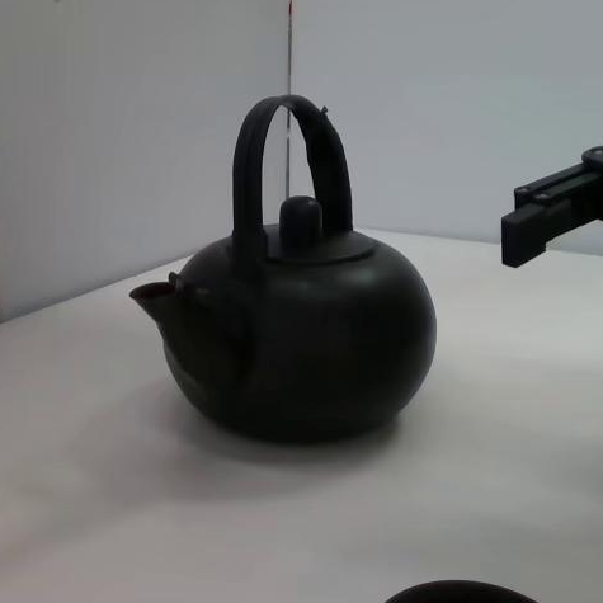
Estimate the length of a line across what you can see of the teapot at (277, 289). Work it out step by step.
Physical span ≈ 11.5 cm
Opposite edges: (165, 355), (368, 237)
Apparent span = √((368 − 165)² + (355 − 237)²) = 235 px
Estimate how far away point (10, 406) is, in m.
0.402
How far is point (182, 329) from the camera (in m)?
0.311
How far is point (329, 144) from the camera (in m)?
0.392
